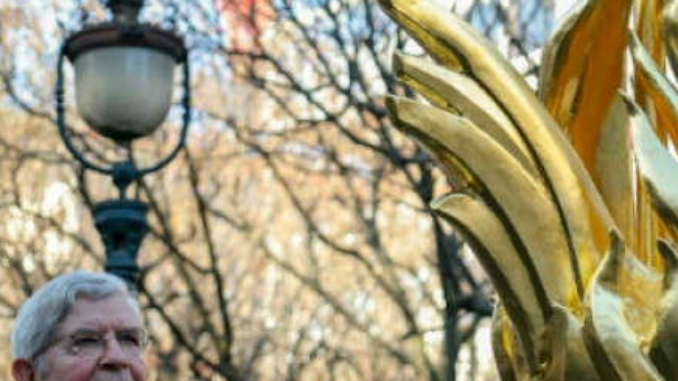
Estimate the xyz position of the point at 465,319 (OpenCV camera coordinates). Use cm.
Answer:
(86, 88, 1567)

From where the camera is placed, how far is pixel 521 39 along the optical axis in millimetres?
12367

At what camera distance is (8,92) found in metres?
13.8

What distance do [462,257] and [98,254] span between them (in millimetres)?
4516

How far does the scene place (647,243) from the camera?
11.1 ft

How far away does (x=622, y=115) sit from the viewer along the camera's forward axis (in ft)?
11.6

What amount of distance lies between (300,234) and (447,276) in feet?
27.3

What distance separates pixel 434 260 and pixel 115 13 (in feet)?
18.2

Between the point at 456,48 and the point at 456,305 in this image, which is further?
the point at 456,305

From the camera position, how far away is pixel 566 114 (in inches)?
139

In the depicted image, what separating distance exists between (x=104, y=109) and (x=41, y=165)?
312 inches

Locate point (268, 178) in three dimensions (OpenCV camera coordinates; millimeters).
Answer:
(-576, -101, 18721)

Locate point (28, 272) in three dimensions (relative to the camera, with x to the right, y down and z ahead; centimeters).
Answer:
(-203, 54, 1500)

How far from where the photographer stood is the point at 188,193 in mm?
17168

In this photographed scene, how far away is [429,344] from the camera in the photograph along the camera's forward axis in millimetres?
16642

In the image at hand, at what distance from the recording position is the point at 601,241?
3271 millimetres

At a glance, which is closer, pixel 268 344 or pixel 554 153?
pixel 554 153

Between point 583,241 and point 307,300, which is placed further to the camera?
point 307,300

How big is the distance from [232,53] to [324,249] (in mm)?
8549

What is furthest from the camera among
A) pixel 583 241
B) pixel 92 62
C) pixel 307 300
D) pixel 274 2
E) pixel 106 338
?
pixel 307 300

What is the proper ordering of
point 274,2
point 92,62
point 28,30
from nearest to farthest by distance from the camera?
point 92,62 → point 274,2 → point 28,30

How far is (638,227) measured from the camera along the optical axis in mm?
3409

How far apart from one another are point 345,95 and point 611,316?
8.07 metres
